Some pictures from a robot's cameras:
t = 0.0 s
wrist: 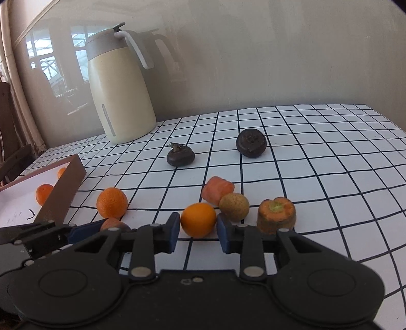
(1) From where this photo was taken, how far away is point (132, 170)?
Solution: About 30.6 centimeters.
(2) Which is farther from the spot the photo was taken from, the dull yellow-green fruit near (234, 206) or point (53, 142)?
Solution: My answer is point (53, 142).
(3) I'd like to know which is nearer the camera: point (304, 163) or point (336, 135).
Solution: That's point (304, 163).
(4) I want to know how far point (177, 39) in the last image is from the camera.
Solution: 40.2 centimeters, roughly.
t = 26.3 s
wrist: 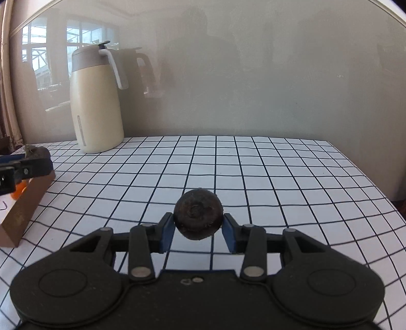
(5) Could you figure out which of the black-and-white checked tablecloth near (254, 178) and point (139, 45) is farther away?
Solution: It's point (139, 45).
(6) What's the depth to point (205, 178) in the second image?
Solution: I'd estimate 32.6 centimeters.
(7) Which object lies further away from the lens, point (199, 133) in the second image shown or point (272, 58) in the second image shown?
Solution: I'd go with point (199, 133) in the second image shown.
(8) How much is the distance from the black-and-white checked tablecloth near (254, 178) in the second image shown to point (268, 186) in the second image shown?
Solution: About 3.3 centimeters, straight-line.
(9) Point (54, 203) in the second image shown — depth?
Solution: The camera is 25.6 centimeters from point (54, 203) in the second image shown.
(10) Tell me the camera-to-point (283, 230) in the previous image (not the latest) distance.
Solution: Estimated at 8.7 centimeters.
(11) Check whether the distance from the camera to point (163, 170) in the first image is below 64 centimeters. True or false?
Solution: True.
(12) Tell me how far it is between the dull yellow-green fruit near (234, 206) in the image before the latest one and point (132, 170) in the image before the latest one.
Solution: approx 20.3 centimeters
